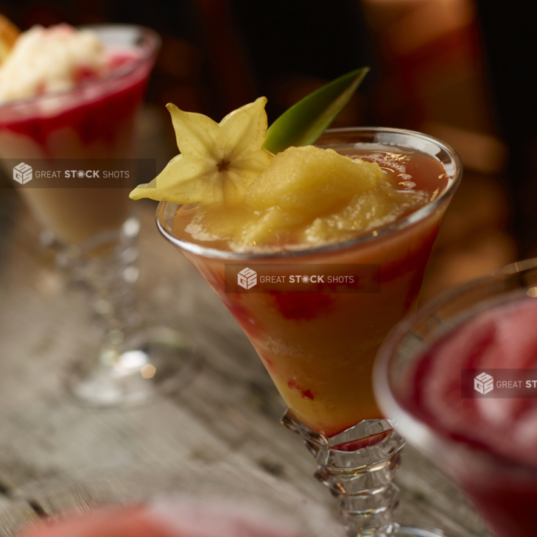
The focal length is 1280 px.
Input: How far should the jaws open to grab the star fruit slice @ (x=211, y=158)? In m, please. Round it.
Output: 0.05
Input: Along whichever side is longest, how long is the glass rim @ (x=336, y=245)? In m, please. Round it.
Output: 0.09
Input: If I'm looking through this camera, how far away is the green leaf garnish? In m, please. Round it.
Output: 0.44
